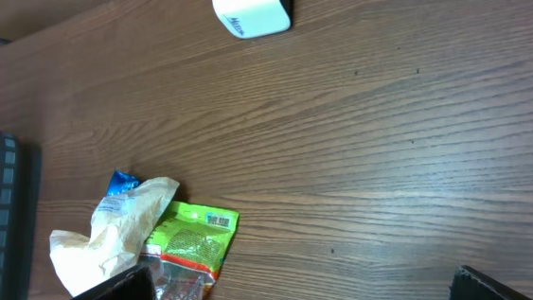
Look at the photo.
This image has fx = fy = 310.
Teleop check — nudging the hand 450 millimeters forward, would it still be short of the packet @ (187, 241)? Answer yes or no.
no
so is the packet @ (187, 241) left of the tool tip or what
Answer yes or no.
yes
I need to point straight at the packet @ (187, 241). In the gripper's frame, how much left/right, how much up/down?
145 millimeters left and 175 millimeters down
